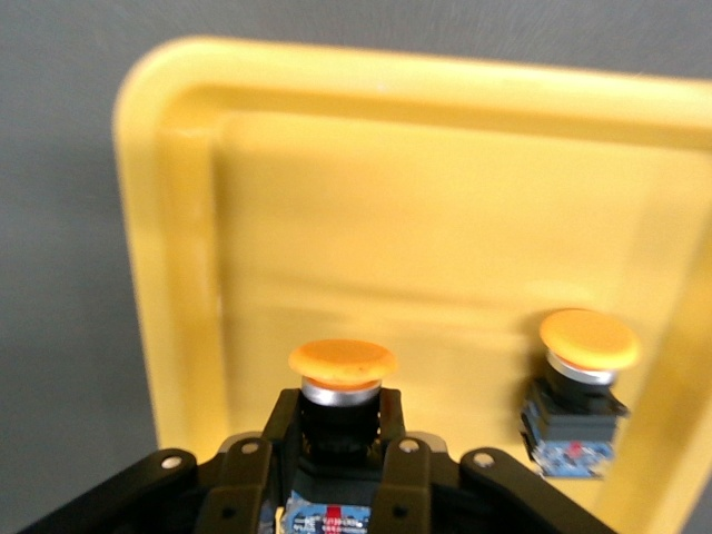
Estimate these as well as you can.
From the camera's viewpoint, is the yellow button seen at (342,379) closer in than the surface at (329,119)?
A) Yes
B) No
A) Yes
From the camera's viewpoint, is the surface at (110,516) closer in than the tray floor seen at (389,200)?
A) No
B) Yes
B) Yes
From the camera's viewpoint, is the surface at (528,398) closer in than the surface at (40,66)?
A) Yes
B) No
B) No
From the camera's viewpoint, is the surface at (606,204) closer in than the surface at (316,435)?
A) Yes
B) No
B) No
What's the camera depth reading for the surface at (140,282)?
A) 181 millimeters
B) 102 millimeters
A) 181 millimeters
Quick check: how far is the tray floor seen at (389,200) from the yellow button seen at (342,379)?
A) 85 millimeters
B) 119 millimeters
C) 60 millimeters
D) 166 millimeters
A) 85 millimeters
